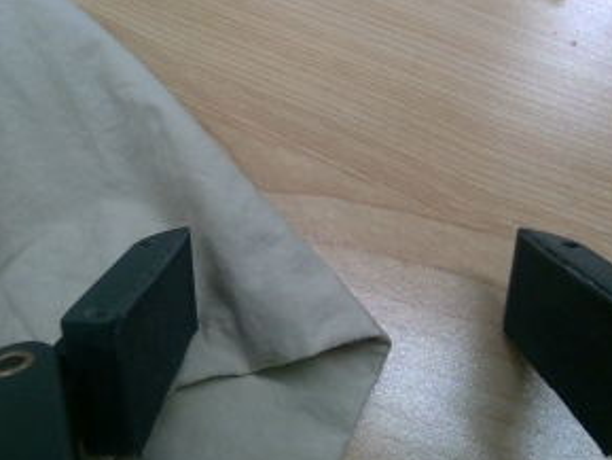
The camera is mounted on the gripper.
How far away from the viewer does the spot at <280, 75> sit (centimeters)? About 14.4 cm
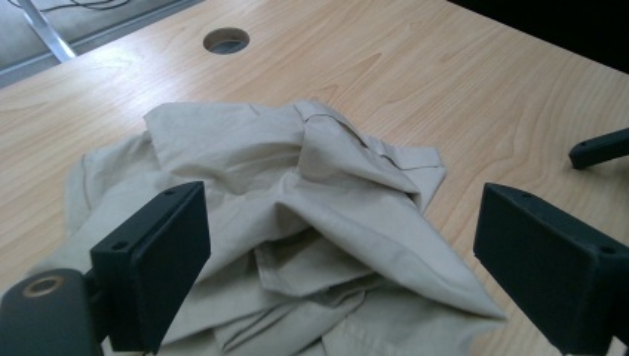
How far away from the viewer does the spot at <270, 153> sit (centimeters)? About 20.2 cm
